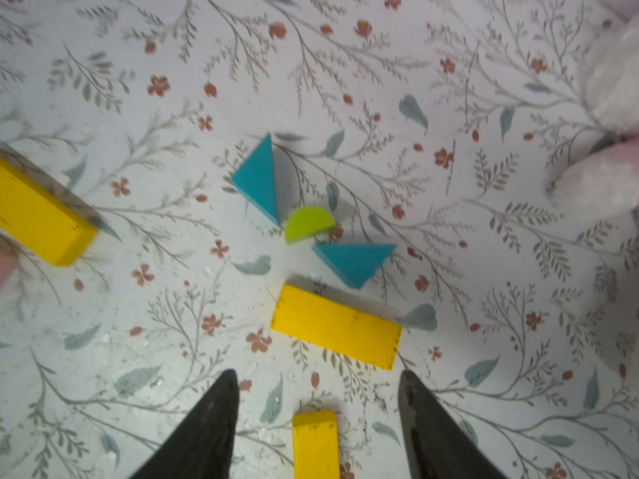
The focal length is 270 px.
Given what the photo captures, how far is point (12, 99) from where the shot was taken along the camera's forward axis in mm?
196

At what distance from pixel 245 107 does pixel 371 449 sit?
259 millimetres

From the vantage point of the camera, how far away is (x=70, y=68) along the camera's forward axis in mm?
203

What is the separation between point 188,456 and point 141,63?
25.5cm

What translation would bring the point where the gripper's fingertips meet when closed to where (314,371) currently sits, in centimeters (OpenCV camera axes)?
(-0.4, 4.0, 10.1)

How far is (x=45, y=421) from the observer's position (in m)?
0.175

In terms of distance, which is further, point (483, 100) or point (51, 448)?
point (483, 100)

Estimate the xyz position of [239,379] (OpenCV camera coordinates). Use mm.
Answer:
(-57, 92, 190)

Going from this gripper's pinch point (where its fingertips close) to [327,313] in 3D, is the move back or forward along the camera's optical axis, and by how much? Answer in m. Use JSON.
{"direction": "forward", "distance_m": 0.092}

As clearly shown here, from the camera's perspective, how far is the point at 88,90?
0.203 meters

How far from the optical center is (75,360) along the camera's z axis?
0.593 ft

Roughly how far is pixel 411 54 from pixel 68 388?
353mm

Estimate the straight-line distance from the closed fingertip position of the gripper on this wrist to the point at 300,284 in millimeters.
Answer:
110

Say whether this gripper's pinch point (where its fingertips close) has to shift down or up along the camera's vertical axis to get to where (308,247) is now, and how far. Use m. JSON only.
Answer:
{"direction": "up", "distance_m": 0.044}

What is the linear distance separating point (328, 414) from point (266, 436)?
0.045 m

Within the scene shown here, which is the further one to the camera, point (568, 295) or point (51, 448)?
point (568, 295)

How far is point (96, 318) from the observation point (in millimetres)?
185

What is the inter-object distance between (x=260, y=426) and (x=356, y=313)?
0.325ft

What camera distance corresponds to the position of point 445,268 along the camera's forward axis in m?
0.216

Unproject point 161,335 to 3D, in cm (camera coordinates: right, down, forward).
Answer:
(-11.0, 6.3, 18.8)

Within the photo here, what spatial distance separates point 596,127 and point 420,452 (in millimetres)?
321

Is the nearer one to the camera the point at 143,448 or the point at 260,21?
the point at 143,448

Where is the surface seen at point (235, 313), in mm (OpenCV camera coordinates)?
(-61, 50, 195)

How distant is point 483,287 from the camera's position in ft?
0.715

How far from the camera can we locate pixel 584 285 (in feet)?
0.746
